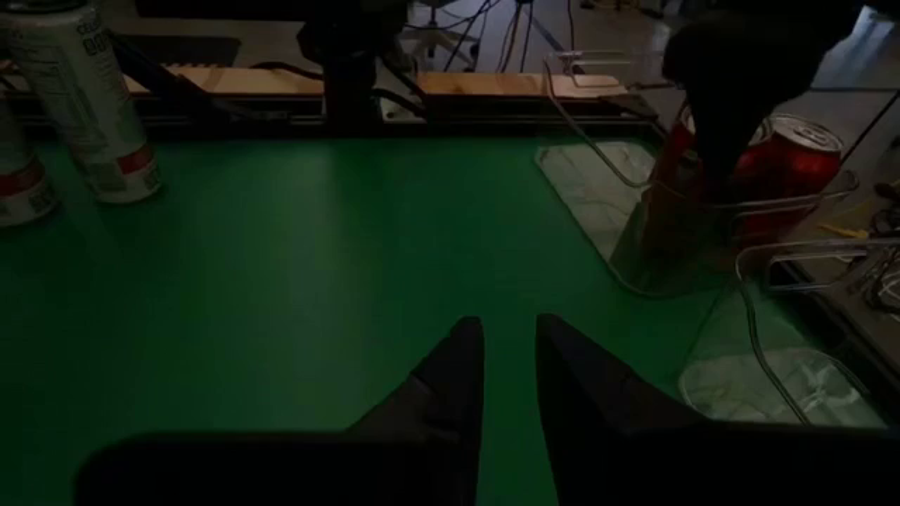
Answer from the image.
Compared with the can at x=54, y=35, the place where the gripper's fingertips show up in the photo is lower.
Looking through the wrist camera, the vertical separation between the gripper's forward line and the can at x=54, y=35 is 0.087 m up.
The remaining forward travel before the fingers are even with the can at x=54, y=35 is 0.230 m.
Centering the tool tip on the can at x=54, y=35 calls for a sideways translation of 0.272 m left.
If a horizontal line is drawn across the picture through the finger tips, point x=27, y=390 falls below it.
